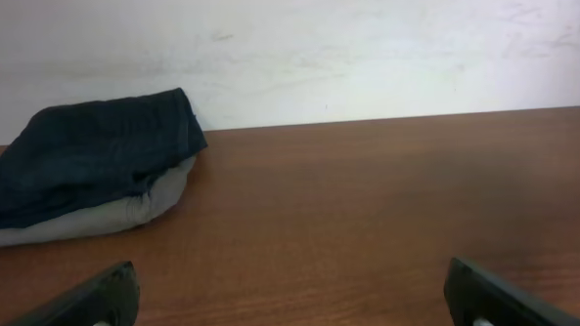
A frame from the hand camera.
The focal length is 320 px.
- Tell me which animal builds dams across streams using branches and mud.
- Beavers build dams across streams using branches and mud.
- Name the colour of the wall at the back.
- The wall is white, with a few faint marks.
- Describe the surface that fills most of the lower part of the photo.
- It is a flat brown surface with a wood-like grain.
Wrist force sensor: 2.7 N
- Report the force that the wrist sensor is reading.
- The wrist sensor is reading a force of 2.7 N.
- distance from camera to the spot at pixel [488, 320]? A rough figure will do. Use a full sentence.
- Along the camera's viewing axis, the spot at pixel [488, 320] is 0.08 metres out.
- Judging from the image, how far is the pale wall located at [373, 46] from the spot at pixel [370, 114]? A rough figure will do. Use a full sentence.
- The Euclidean distance from the pale wall located at [373, 46] to the spot at pixel [370, 114] measures 0.13 metres.
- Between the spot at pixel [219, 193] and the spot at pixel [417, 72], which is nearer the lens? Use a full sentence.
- Of the spot at pixel [417, 72] and the spot at pixel [219, 193], the shallower in depth is the spot at pixel [219, 193].
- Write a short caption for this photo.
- Dark and light grey folded fabric rests at the left of a mostly empty brown tabletop.
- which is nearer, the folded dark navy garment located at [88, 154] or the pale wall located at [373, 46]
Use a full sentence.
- Of the folded dark navy garment located at [88, 154] and the pale wall located at [373, 46], the shallower in depth is the folded dark navy garment.
